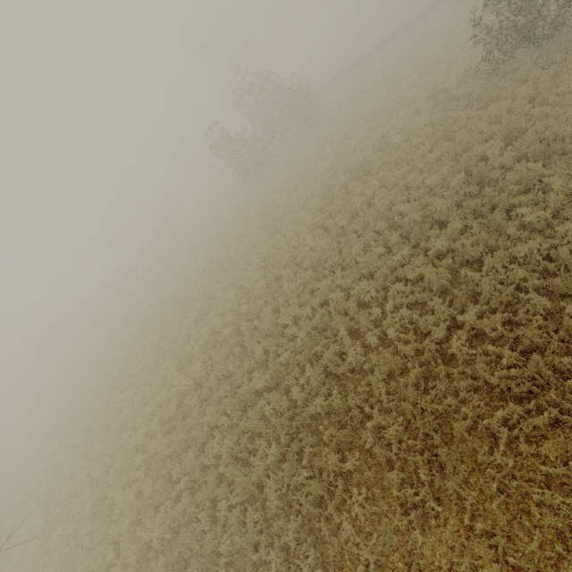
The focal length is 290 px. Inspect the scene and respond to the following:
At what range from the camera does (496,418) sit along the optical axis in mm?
5570

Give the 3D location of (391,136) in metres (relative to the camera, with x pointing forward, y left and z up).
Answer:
(15.53, -5.70, 8.13)

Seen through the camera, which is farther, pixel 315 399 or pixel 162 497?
pixel 162 497

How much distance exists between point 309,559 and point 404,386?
416 centimetres

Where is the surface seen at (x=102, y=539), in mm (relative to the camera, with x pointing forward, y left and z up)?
(9859, 6332, -8735)

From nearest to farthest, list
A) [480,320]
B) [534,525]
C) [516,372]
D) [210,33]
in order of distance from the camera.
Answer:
[534,525], [516,372], [480,320], [210,33]

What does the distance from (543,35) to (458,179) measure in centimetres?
635

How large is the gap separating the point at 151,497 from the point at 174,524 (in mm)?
1398

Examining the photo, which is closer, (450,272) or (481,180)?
(450,272)

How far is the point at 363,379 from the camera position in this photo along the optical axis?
8.02m

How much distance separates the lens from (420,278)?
29.7 feet

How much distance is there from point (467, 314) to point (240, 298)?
1010 centimetres

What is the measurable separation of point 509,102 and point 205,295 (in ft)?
53.4

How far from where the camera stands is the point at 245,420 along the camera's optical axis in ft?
30.8

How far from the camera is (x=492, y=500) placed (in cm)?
510

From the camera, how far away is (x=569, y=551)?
4301mm

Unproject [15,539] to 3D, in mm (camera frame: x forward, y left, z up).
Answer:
(12492, 11809, -11067)

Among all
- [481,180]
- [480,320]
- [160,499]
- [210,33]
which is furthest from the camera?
[210,33]

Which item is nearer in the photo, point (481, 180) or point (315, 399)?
point (315, 399)

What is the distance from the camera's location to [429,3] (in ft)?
96.2

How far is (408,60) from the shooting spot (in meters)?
21.8

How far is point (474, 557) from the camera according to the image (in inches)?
190
